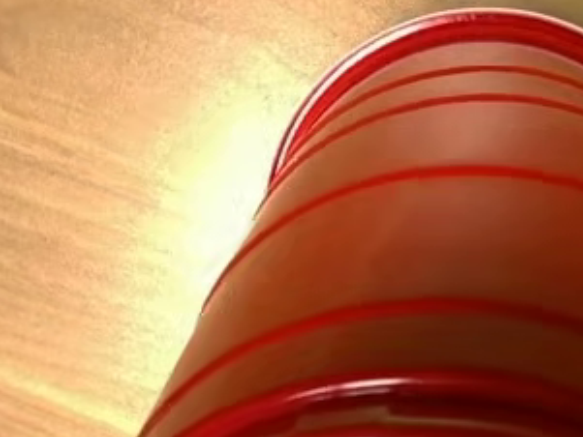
> Check whether the distance from the camera to the spot at pixel (192, 213) is below 10 in.
Yes
> Check whether the distance from the camera to the spot at pixel (28, 12) is below 10 in.
Yes
> Check whether the distance from the camera to the spot at pixel (124, 250) is below 5.3 in.
No
> Check whether the distance from the camera to the spot at pixel (200, 254) is below 13 in.
Yes
> Check whether the distance from the camera to the spot at pixel (165, 120) is below 3 in.
No
> Check whether the distance from the camera to the spot at pixel (64, 93) is below 3 in.
No
> depth from camera for the spot at pixel (444, 4)
Tell me briefly.
Maybe 6.7 in.
